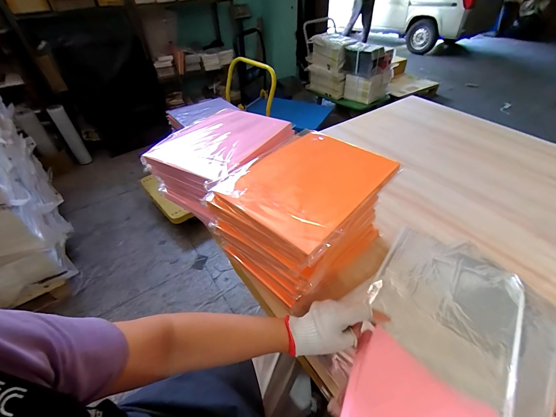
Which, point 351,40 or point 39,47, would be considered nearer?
point 39,47

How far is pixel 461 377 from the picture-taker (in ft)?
1.462

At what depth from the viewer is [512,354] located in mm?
467

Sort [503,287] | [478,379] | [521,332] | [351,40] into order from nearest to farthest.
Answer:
[478,379]
[521,332]
[503,287]
[351,40]

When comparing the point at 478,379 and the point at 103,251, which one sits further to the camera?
the point at 103,251

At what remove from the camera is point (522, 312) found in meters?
0.520

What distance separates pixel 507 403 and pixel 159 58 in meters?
2.509

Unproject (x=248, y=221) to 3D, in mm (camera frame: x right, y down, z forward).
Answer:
(-48, 21, 440)

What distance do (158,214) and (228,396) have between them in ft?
4.777

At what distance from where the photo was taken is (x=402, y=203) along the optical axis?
69.4 cm

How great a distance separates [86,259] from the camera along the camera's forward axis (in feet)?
4.780

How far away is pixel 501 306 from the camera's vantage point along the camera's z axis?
53.3 cm

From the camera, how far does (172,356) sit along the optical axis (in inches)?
13.43

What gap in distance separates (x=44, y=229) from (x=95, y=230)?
0.938 ft

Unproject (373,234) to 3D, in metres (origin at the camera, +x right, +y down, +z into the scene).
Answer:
(0.232, 0.062, 0.651)

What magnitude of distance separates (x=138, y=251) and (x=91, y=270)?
0.237m

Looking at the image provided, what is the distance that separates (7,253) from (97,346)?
47.39 inches

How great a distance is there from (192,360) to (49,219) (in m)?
1.450

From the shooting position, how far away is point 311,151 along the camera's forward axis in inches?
20.50

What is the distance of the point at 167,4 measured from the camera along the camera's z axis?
1.618 m

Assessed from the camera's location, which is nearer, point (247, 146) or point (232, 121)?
point (247, 146)

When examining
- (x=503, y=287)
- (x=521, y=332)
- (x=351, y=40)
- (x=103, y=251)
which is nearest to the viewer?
(x=521, y=332)

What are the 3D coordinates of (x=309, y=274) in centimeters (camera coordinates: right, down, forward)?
(5.2, 10.8, 43.7)
